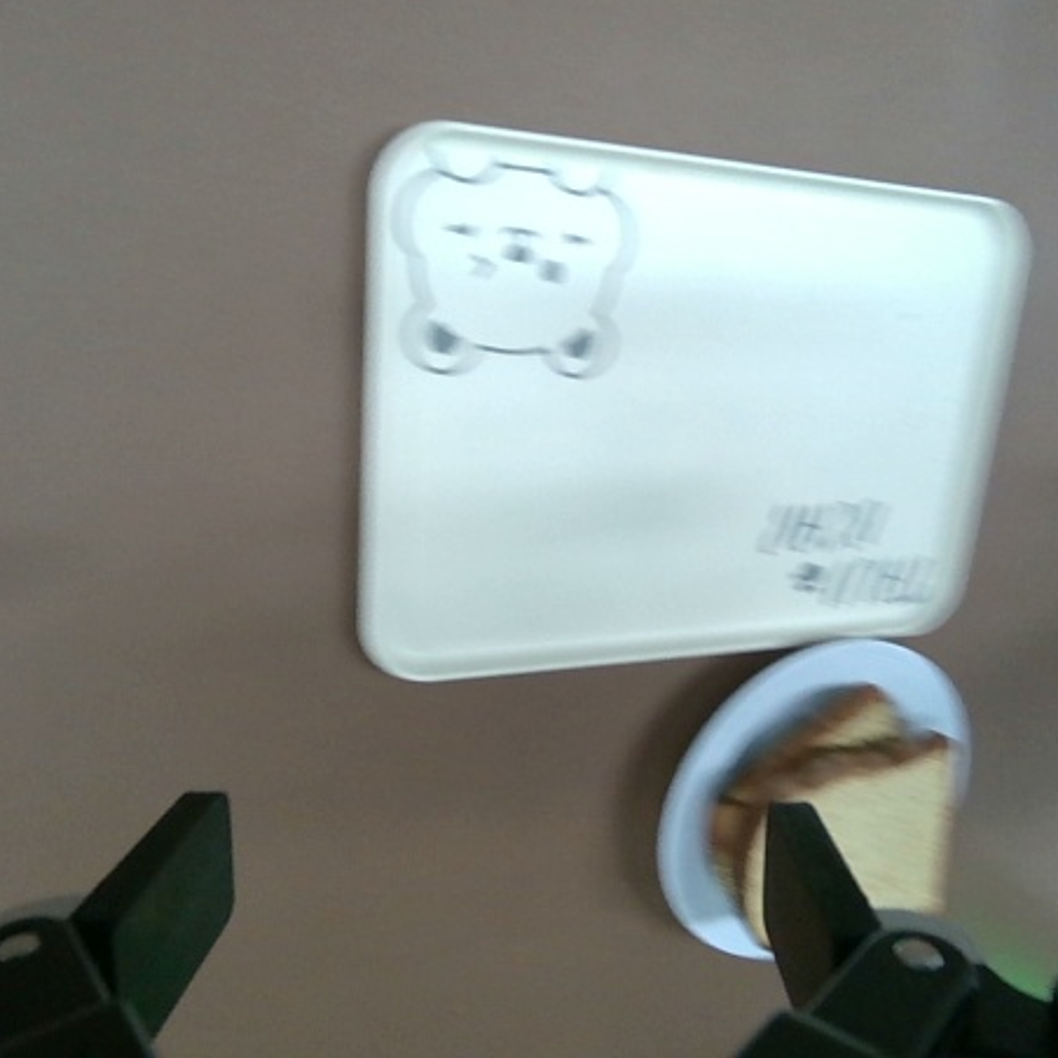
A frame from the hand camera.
Operator: relative to the plate located at <792, 689>, is the cream bear tray located at <682, 401> down or up in the photo
a. up
b. down
Robot: a
Operator: Would the cream bear tray located at <682, 401> turn out narrow enough for fingers spreading to 8 inches?
a. No
b. Yes
Robot: a
